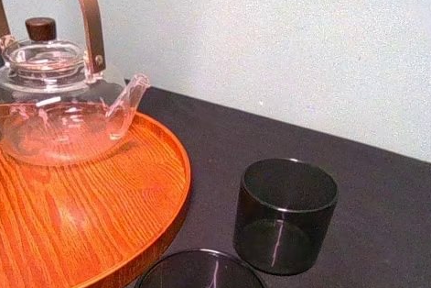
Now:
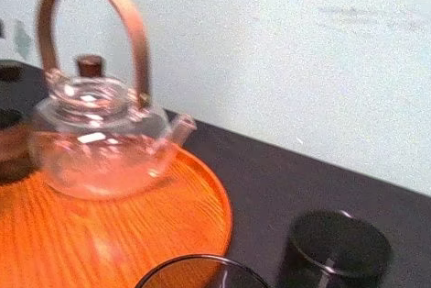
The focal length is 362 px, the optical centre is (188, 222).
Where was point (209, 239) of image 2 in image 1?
[169, 197]
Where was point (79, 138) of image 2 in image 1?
[36, 105]
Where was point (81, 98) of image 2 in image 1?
[34, 62]
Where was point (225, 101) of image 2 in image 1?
[188, 68]
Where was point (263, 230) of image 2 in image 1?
[224, 187]
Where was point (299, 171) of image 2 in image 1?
[262, 132]
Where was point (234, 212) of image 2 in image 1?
[197, 172]
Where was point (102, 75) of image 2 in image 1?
[54, 38]
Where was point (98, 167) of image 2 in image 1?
[58, 134]
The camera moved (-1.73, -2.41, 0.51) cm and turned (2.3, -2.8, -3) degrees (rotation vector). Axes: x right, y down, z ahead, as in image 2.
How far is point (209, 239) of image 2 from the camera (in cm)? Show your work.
Match in image 1: (169, 197)
Lens distortion: small
With the camera's turn undone = (169, 197) rotated by (-2.3, 2.8, 3) degrees = (188, 211)
Parallax in y = 211 − 239 = -28 px
Pixels from centre = 211 − 222 = -11 px
Depth = (focal length × move down − pixels from centre × move ahead) ÷ parallax = (362 × (-2.41) − (-11) × 0.51) ÷ (-28) = (-872.42 − (-5.61)) ÷ (-28) = -866.81 ÷ (-28) = 31.0 cm
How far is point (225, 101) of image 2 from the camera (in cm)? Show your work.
Match in image 1: (188, 68)
Lens distortion: small
With the camera's turn undone = (188, 68) rotated by (-2.3, 2.8, 3) degrees = (213, 85)
Parallax in y = 85 − 101 = -16 px
Pixels from centre = 85 − 222 = -137 px
Depth = (focal length × move down − pixels from centre × move ahead) ÷ parallax = (362 × (-2.41) − (-137) × 0.51) ÷ (-16) = (-872.42 − (-69.87)) ÷ (-16) = -802.55 ÷ (-16) = 50.2 cm
